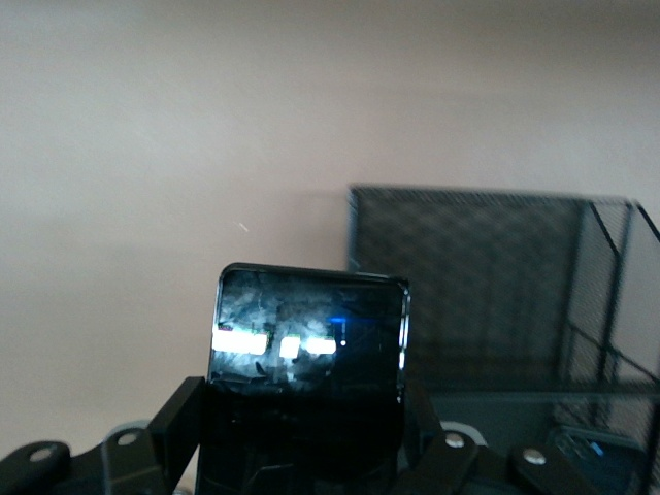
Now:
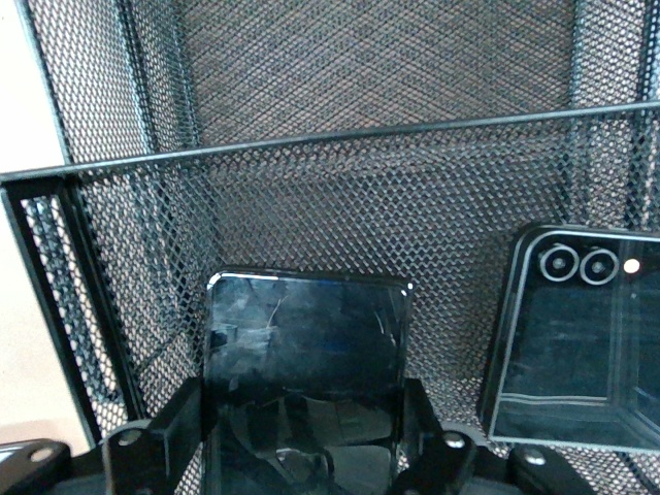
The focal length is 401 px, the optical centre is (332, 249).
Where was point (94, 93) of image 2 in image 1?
hidden
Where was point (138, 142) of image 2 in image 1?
hidden
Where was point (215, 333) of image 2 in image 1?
moved
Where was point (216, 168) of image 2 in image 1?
hidden
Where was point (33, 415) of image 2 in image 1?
hidden
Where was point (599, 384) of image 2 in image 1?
out of view
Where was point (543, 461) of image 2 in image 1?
on the gripper
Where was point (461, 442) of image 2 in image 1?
on the gripper
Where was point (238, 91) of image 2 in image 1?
hidden
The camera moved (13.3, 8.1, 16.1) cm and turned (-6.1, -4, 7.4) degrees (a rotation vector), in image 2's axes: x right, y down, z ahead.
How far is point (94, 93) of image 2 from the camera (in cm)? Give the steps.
In image 1: hidden, so can't triangulate
Depth by eye ≈ 15.2 cm
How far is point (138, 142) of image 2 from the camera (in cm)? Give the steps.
In image 1: hidden, so can't triangulate
Depth by eye ≈ 18.4 cm
